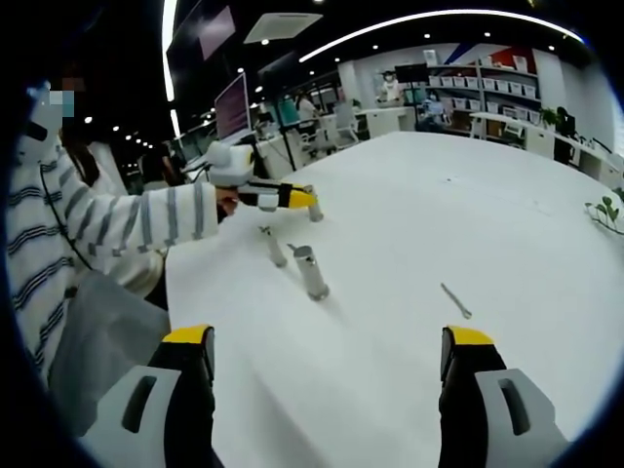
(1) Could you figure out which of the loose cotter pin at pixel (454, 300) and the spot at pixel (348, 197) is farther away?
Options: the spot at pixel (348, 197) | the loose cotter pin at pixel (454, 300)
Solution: the spot at pixel (348, 197)
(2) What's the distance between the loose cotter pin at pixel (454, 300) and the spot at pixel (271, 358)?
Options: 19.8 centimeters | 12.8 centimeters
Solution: 19.8 centimeters
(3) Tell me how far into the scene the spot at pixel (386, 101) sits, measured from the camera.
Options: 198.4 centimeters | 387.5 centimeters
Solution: 387.5 centimeters
